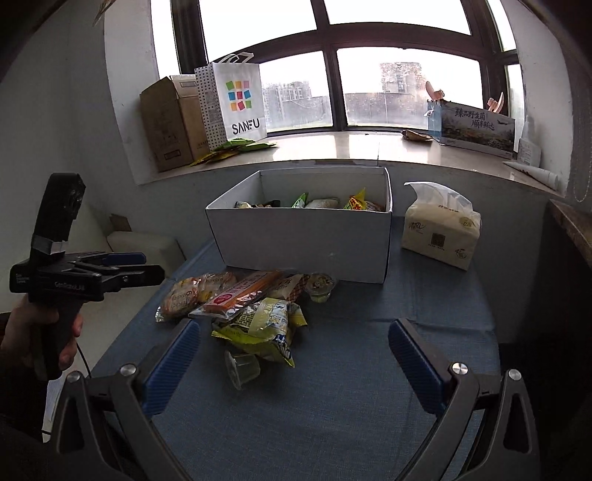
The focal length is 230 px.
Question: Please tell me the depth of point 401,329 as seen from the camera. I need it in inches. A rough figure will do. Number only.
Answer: 4

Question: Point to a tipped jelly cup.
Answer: 242,370

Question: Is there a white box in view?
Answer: yes

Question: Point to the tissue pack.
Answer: 440,229

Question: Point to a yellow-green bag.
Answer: 265,327

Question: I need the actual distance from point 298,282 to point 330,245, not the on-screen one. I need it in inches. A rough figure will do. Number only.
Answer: 3

